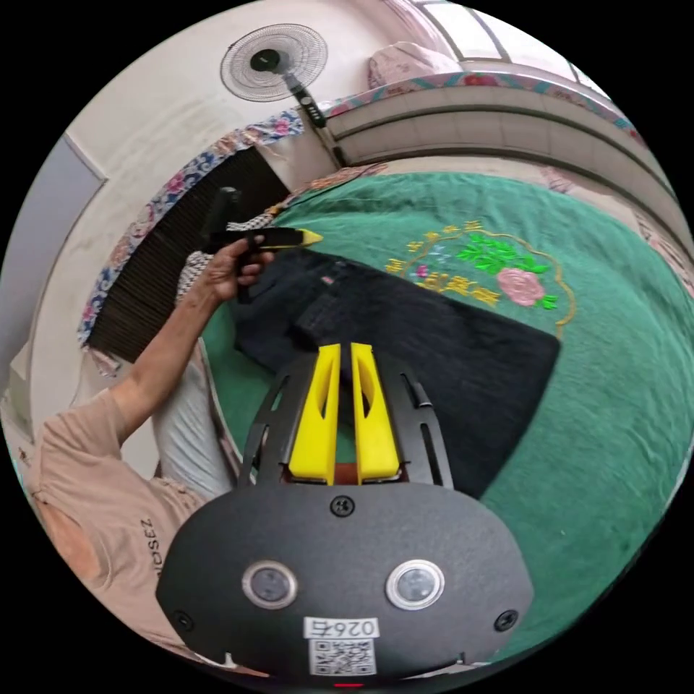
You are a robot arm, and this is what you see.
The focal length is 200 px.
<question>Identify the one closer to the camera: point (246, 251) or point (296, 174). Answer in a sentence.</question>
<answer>Point (246, 251) is closest.</answer>
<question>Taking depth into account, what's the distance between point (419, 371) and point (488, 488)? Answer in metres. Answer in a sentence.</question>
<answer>It's about 0.179 m.</answer>
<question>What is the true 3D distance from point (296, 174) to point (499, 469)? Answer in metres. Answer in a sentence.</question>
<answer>It comes to 1.839 m.</answer>
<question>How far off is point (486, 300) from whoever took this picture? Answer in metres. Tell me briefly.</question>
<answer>Depth: 0.271 m.</answer>
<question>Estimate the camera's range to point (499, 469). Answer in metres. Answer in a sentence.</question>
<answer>The depth is 0.177 m.</answer>
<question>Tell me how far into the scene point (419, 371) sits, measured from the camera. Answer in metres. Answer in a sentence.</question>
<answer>I'd say 0.281 m.</answer>
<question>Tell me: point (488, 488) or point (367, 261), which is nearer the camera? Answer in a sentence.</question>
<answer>Point (488, 488) is closest.</answer>
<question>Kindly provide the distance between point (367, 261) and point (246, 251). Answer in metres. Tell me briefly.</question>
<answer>approx 0.253 m</answer>
